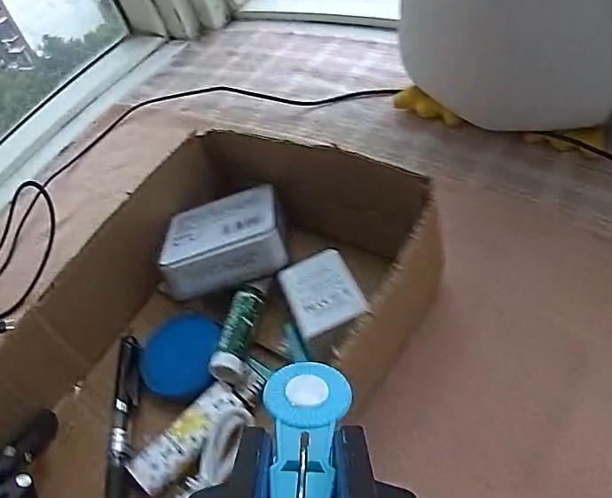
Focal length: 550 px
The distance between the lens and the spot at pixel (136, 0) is 558 millimeters.
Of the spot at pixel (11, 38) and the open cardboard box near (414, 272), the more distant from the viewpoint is the spot at pixel (11, 38).
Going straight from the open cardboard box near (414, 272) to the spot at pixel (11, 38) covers 494 millimeters.
